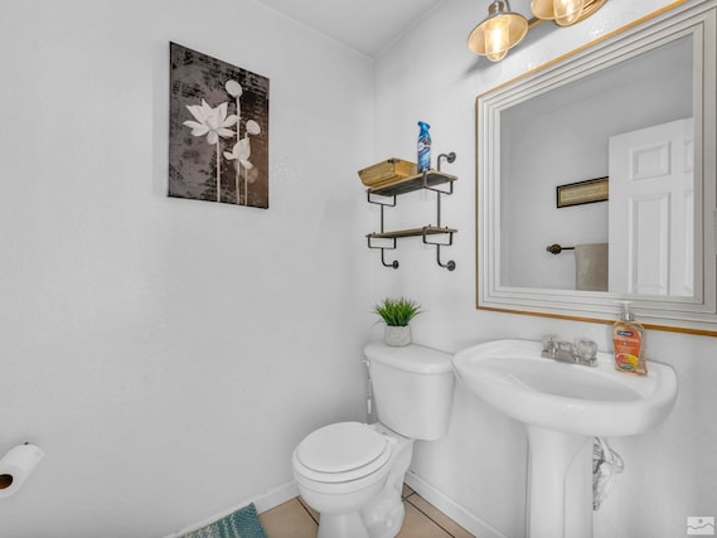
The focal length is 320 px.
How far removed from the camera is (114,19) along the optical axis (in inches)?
45.9

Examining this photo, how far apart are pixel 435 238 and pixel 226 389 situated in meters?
1.14

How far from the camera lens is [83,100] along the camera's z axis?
1.12 m

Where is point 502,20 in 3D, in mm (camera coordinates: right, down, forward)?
(476, -824, 1067)

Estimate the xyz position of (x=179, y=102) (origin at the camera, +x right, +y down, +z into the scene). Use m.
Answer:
(-0.70, -0.65, 1.26)

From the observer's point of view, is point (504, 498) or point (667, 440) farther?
point (504, 498)

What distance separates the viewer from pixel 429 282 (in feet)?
5.03

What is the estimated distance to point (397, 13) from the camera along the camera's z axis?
5.00ft

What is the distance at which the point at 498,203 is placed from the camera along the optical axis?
1267 mm

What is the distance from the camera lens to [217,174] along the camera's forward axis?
4.40 ft

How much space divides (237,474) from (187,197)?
1210 millimetres

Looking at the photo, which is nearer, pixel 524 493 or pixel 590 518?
pixel 590 518

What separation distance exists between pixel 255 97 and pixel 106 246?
86cm

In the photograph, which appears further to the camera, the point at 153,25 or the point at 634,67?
the point at 153,25

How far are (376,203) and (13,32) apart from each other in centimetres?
142

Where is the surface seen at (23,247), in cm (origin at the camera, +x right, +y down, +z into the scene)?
(-107, -7, 103)

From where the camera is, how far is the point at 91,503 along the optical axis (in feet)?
3.73

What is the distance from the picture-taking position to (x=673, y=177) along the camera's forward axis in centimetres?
87

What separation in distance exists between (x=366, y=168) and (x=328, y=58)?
0.60 metres

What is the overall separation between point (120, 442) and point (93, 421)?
12cm

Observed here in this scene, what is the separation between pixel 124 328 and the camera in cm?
119
